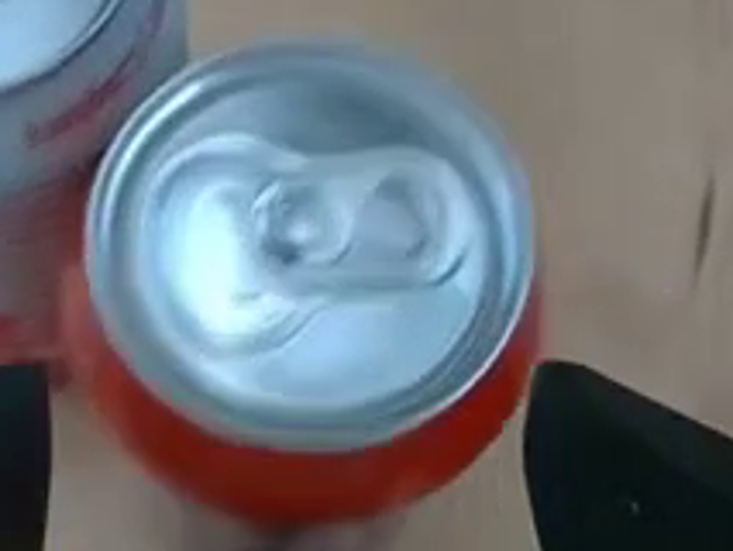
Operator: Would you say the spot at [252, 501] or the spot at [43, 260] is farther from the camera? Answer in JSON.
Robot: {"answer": "spot at [43, 260]"}
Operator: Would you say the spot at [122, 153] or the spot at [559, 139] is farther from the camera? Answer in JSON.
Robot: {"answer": "spot at [559, 139]"}
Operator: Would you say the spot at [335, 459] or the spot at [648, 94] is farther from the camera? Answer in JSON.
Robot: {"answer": "spot at [648, 94]"}
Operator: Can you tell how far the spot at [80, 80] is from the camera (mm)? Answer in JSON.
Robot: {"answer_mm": 144}
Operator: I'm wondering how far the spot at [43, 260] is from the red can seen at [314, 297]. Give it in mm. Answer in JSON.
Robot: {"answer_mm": 58}
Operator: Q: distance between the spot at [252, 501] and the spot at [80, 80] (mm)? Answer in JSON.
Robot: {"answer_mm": 59}
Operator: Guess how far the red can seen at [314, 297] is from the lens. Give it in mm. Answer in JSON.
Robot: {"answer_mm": 133}
